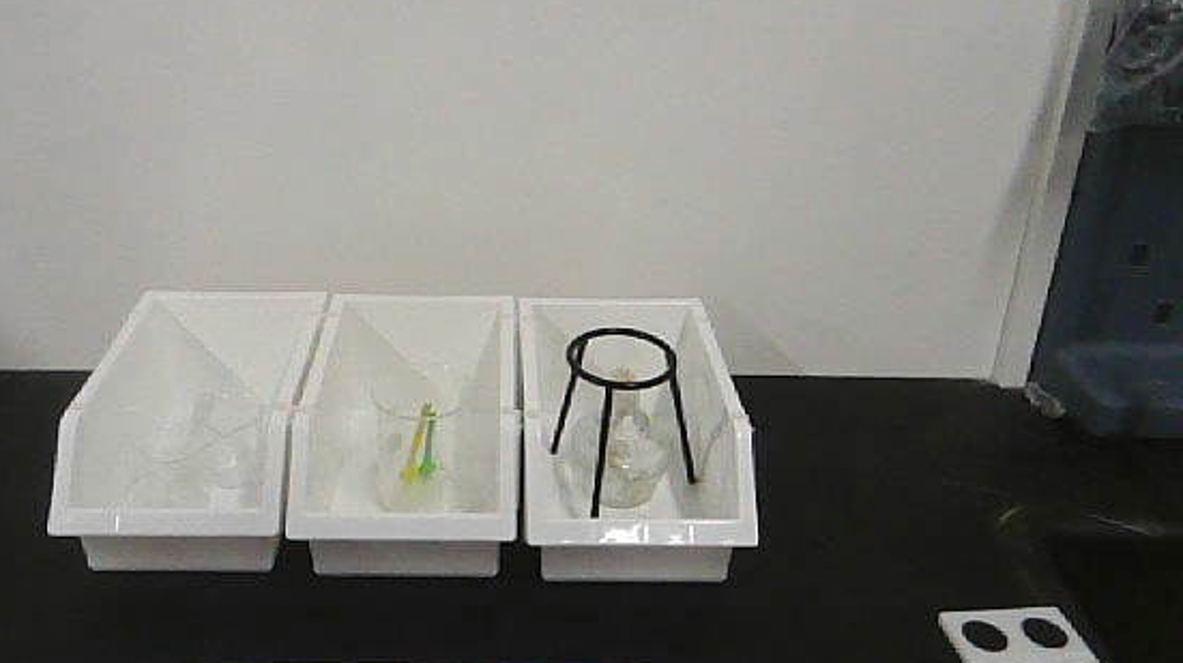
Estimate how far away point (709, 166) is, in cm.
90.2
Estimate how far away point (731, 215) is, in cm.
91.8
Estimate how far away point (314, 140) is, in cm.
90.1
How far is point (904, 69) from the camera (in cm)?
87.2
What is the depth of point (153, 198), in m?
0.924
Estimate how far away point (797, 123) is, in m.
0.887
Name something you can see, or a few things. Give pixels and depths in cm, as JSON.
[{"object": "clear plastic bag", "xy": [1128, 93], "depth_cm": 77.9}, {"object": "glass beaker with spatulas", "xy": [419, 449], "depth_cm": 81.7}, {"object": "yellow plastic spatula", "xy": [411, 473], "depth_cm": 82.4}, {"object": "blue pegboard drying rack", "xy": [1108, 352], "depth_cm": 92.7}, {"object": "small glass beaker", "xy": [217, 453], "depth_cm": 85.9}, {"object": "round glass flask", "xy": [621, 468], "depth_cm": 82.0}]
